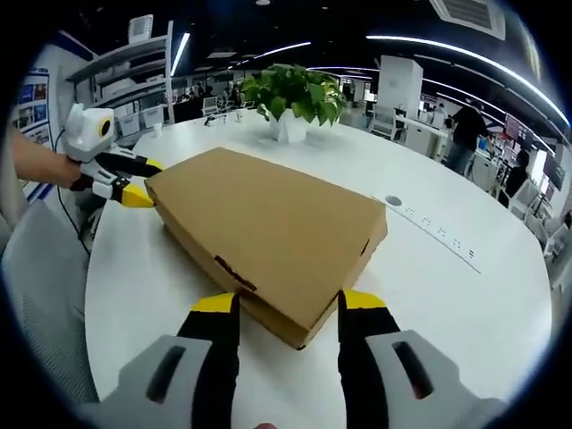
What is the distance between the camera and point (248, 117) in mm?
Around 1196 mm.
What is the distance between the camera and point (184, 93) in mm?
Around 4587 mm.
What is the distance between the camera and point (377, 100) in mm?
Around 4277 mm.
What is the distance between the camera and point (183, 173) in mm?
Around 224 mm.
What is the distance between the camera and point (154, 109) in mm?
Around 1560 mm.
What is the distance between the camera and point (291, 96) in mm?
Around 518 mm.
